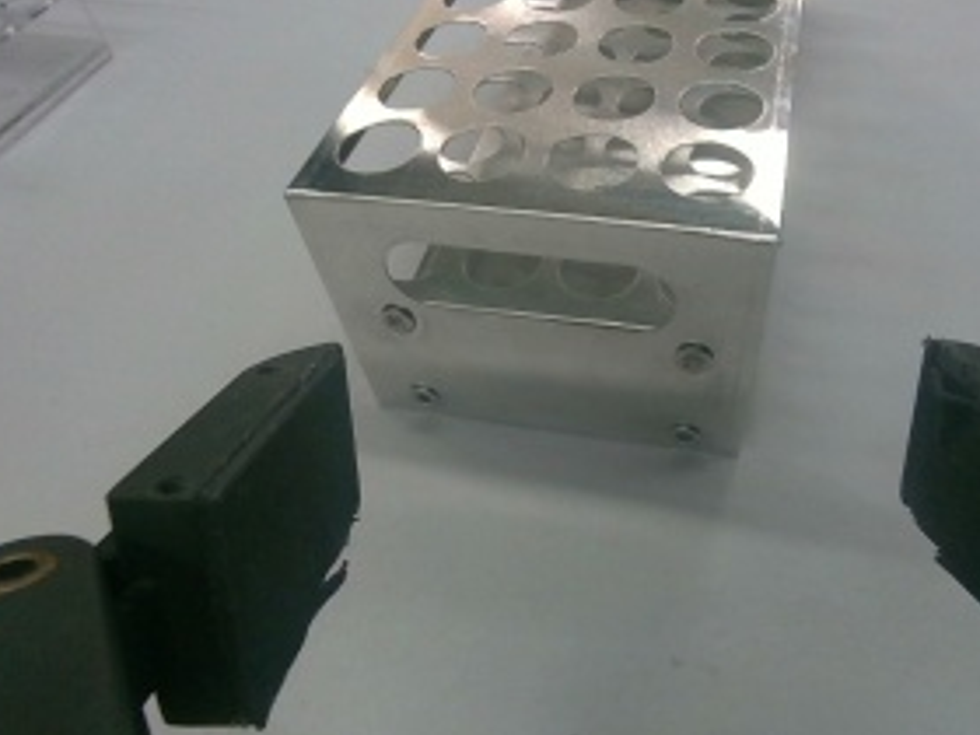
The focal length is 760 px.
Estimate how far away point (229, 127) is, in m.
0.309
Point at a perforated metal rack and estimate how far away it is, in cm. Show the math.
Position in the image: (537, 187)
Endpoints: (301, 168), (778, 215)
Size in pixels = √((778 − 301)² + (215 − 168)²) = 479 px
Real size ≈ 10.1 cm
Distance = focal length × real size / size in pixels = 760 × 10.1 / 479 = 16.0 cm
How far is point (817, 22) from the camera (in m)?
0.333
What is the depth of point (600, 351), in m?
0.176
